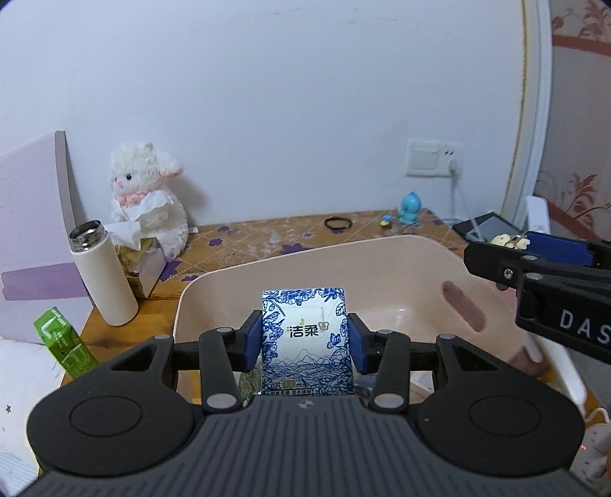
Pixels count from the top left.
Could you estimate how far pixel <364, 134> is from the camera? Maybe 57.0 cm.
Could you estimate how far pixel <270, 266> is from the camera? Maybe 29.6 cm.
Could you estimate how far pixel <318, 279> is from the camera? Maybe 32.3 cm.
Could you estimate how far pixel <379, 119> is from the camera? Maybe 55.5 cm.
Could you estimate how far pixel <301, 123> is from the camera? Maybe 53.5 cm.
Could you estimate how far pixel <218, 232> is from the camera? Maybe 58.5 cm.
